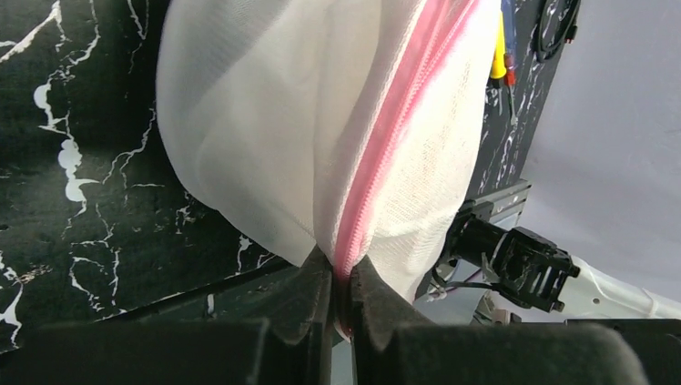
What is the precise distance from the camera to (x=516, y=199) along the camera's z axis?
72.9 centimetres

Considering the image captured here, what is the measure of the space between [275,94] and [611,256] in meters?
0.743

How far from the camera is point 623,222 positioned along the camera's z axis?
656 mm

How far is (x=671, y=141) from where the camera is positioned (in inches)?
23.52

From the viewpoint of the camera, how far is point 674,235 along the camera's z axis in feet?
2.006

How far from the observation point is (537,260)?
46.3cm

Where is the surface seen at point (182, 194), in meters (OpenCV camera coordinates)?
(-0.087, 0.001, 0.217)

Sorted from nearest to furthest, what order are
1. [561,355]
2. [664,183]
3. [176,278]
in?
1. [561,355]
2. [176,278]
3. [664,183]

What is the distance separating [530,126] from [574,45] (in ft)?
0.546

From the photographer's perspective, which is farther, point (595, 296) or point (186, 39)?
point (595, 296)

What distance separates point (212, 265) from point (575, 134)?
0.674 metres

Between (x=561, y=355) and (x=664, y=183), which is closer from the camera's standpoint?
(x=561, y=355)

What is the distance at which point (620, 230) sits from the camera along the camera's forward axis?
0.660 m

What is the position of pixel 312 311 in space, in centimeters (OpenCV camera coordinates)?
(-0.6, 2.5, 8.3)

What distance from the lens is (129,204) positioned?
19.7cm

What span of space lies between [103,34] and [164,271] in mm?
126

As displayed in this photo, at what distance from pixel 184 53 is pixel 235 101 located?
1.27 inches

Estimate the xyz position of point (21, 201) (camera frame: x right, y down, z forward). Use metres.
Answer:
(-0.132, 0.004, 0.163)

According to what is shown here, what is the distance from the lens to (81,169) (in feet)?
0.577

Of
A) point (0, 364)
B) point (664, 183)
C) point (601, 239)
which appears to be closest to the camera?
point (0, 364)

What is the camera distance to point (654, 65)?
599 millimetres

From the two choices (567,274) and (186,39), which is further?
(567,274)

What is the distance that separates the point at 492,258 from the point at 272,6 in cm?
45.3
